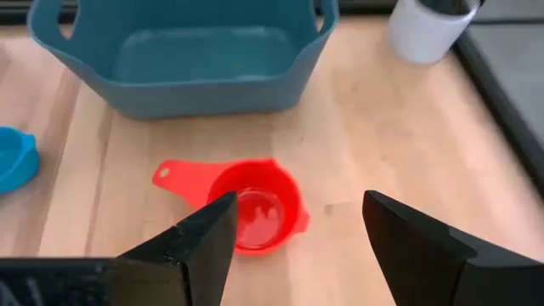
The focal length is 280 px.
I want to know the distance between the gripper fingertips and the light blue cup at pixel (x=19, y=158).
Answer: 29.3 centimetres.
How far sideways must you move the gripper to be aligned with the red cup at pixel (x=273, y=215)?
Answer: 1.0 centimetres left.
tcp to the red cup at pixel (x=273, y=215) along the approach axis, how far
Answer: 14.4 centimetres.
